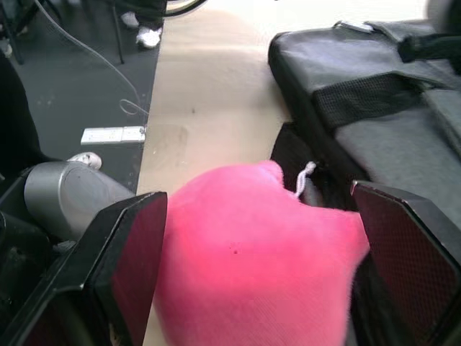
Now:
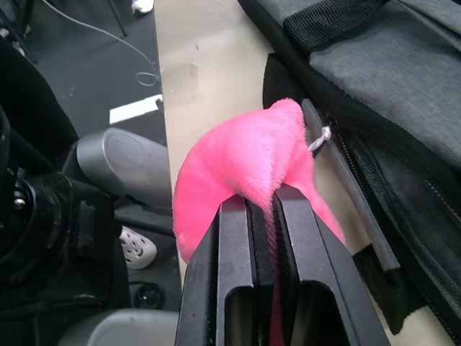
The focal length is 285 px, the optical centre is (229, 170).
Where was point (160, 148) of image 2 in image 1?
[125, 194]
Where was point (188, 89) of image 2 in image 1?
[173, 152]
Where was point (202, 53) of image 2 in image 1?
[197, 117]
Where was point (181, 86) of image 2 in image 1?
[167, 147]
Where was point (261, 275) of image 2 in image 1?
on the gripper
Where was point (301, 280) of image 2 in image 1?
on the gripper
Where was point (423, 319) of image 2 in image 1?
out of view
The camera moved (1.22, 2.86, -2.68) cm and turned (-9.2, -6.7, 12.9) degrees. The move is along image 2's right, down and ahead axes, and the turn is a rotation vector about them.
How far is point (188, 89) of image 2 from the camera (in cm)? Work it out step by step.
Same point in image 1: (173, 152)
Lens distortion: small
With the camera's turn undone = (173, 152) rotated by (9.2, 6.7, -12.9) degrees = (198, 116)
Parallax in y = 116 - 89 = 27 px
Pixels from centre = 116 - 170 = -54 px
Depth = (focal length * move down - pixels from centre * move ahead) / parallax = (285 * 2.86 - (-54) * (-2.68)) / 27 = (815.1 - 144.72) / 27 = 670.38 / 27 = 24.8 cm
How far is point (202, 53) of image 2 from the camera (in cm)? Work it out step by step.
Same point in image 1: (197, 117)
Lens distortion: small
With the camera's turn undone = (197, 117) rotated by (9.2, 6.7, -12.9) degrees = (213, 74)
Parallax in y = 74 - 53 = 21 px
Pixels from centre = 74 - 170 = -96 px
Depth = (focal length * move down - pixels from centre * move ahead) / parallax = (285 * 2.86 - (-96) * (-2.68)) / 21 = (815.1 - 257.28) / 21 = 557.82 / 21 = 26.6 cm
